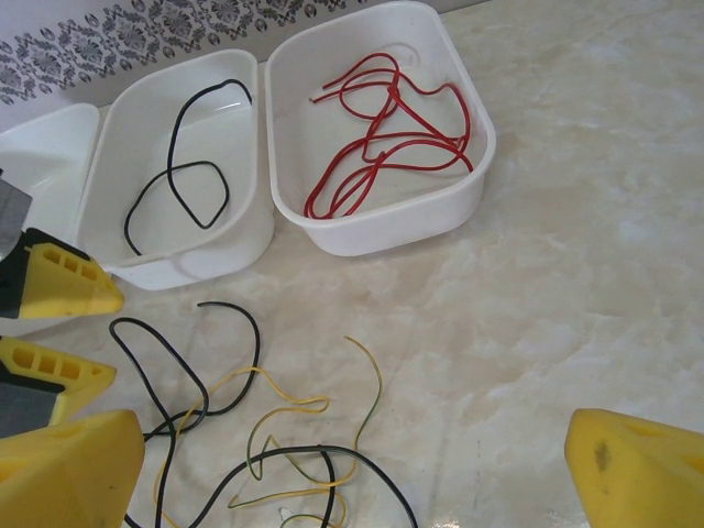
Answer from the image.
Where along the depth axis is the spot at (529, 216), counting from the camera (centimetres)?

32.9 centimetres.

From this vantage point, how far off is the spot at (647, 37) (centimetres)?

About 38.9 centimetres from the camera.

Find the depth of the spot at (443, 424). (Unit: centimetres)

Close to 27.0 centimetres.

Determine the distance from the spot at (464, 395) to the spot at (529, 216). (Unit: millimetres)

146 millimetres or so.

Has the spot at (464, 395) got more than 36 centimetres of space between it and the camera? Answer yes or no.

No.

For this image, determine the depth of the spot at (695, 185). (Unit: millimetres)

About 307 millimetres from the camera.

